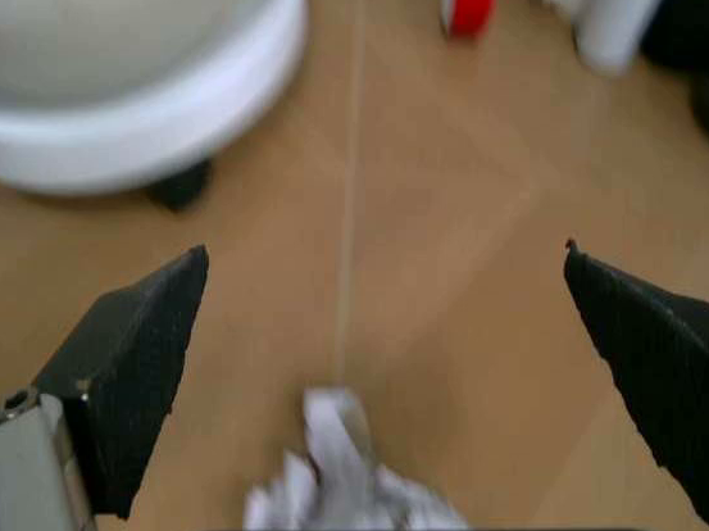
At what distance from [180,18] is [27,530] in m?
0.276

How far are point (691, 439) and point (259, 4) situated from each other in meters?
0.295

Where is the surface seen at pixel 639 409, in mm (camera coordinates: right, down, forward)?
(65, 25, 97)

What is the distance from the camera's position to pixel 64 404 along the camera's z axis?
67 millimetres

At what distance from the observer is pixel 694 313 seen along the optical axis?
87 millimetres

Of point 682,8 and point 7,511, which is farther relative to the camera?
point 682,8

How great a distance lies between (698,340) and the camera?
8.0 centimetres

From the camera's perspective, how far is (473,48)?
42.6 centimetres

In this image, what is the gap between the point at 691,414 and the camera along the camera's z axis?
8.2cm

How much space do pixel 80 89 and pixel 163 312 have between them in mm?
254

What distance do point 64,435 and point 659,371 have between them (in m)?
0.114

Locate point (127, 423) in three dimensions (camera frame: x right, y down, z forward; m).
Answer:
(-0.043, 0.023, 0.078)

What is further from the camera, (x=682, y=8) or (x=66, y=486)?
(x=682, y=8)

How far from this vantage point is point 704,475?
0.264 feet

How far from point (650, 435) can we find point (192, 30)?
293mm

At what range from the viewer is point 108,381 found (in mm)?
72

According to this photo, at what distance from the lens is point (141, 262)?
0.282 m

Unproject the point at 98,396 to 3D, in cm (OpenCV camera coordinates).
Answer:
(-4.3, 1.7, 6.9)

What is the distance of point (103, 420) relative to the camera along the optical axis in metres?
0.070

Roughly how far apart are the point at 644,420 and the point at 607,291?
0.024 metres
